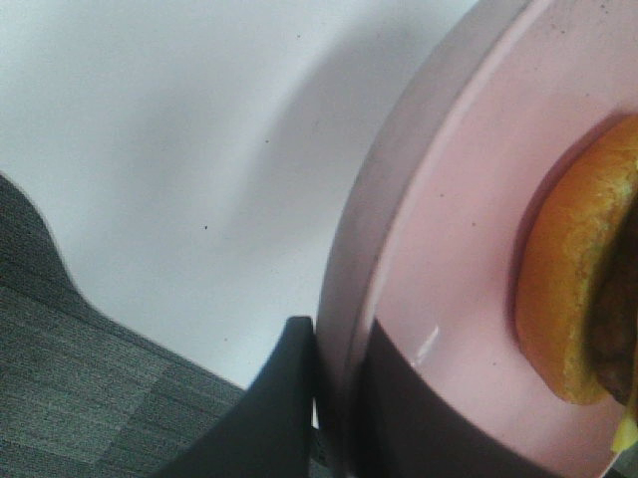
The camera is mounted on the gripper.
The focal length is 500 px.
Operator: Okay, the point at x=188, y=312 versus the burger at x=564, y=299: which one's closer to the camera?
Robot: burger at x=564, y=299
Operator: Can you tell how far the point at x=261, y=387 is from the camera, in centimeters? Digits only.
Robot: 8.3
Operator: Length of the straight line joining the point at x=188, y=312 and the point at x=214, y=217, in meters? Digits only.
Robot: 0.041
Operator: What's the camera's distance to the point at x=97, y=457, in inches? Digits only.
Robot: 40.6
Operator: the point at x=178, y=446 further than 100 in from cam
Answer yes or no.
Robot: No
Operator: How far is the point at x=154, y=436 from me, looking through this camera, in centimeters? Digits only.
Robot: 109.0
